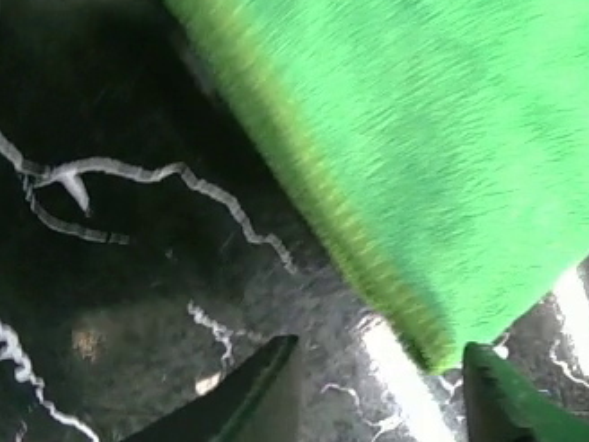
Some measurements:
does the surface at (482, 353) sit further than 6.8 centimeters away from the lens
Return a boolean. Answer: True
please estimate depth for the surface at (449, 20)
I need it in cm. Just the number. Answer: 13.3
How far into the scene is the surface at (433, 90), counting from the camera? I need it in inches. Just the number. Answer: 5.4
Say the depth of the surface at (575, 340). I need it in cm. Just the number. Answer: 21.2
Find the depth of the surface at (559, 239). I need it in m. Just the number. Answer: 0.159
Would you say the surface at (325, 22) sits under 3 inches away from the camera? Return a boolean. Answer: False
